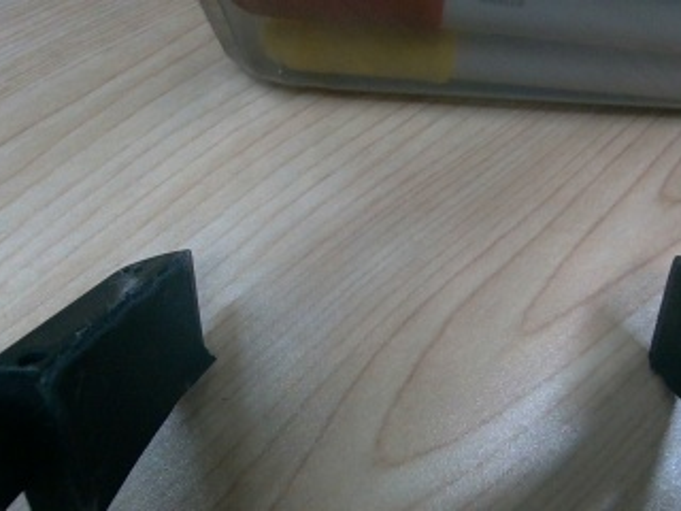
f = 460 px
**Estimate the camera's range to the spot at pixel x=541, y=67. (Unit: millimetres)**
Depth: 108 mm.

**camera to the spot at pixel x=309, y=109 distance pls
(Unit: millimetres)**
126 mm from the camera.

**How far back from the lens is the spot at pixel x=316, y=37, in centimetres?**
The camera is 11 cm from the spot at pixel x=316, y=37.

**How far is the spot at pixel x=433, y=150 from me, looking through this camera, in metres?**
Looks like 0.12 m.

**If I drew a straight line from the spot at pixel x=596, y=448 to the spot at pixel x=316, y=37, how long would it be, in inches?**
Estimated: 4 in.

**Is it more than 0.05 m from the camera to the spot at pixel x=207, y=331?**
yes

